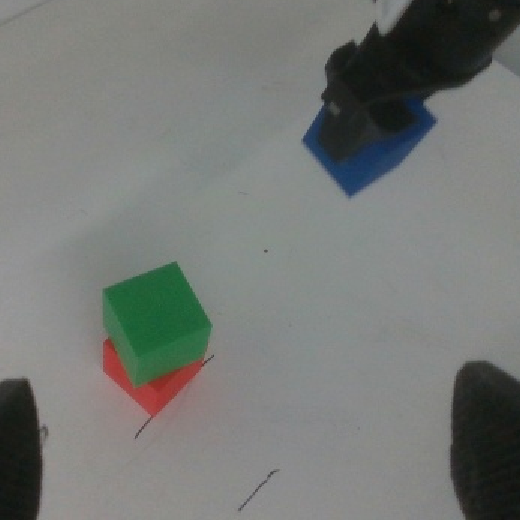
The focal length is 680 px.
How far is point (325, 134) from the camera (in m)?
0.363
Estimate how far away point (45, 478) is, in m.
0.456
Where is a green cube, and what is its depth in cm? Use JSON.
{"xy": [156, 318], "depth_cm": 40.7}
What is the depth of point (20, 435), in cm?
11.0
